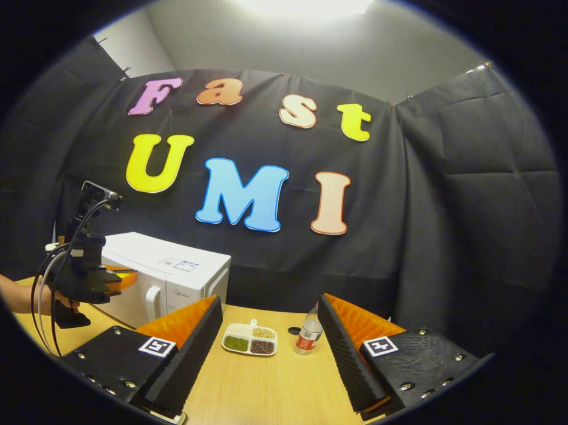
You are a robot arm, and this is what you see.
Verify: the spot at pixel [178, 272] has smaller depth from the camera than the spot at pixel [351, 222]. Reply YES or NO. YES
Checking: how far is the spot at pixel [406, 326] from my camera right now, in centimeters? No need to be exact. 54 cm
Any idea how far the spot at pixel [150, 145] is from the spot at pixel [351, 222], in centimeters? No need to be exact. 99 cm
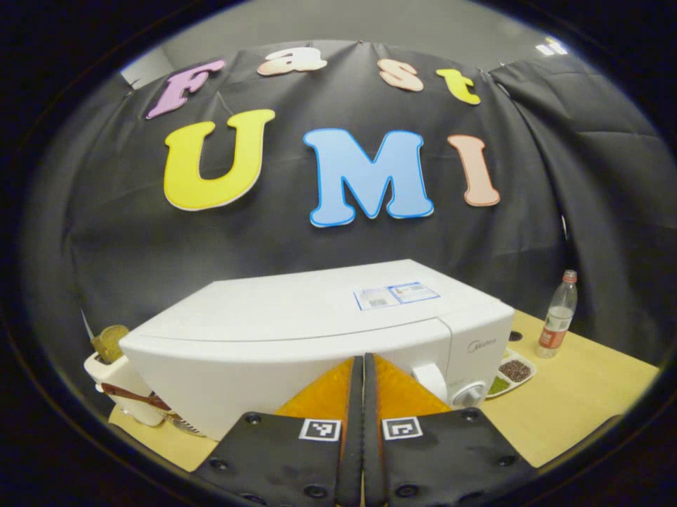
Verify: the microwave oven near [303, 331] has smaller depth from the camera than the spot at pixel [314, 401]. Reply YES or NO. NO
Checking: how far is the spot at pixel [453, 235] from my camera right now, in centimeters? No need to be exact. 64 cm
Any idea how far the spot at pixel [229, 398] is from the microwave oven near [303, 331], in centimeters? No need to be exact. 11 cm
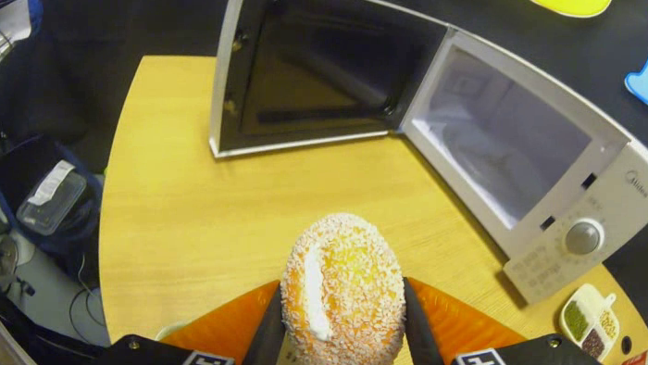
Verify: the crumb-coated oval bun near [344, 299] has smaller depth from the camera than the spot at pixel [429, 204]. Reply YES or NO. YES
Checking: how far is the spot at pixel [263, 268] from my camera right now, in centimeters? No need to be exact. 26 cm
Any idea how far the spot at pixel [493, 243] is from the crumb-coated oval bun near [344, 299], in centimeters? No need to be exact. 36 cm
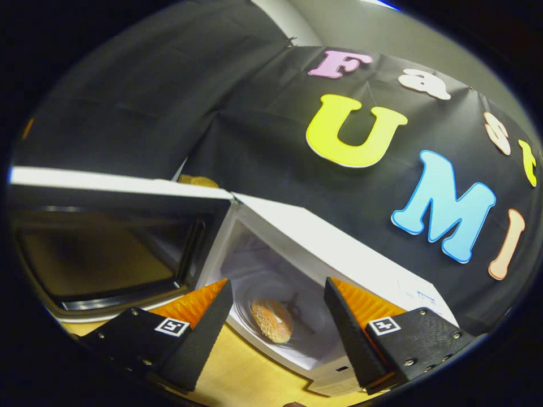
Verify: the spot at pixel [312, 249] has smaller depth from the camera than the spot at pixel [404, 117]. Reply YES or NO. YES
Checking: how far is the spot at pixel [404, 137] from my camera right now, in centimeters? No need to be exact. 44 cm
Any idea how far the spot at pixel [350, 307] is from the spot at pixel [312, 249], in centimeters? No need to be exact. 10 cm
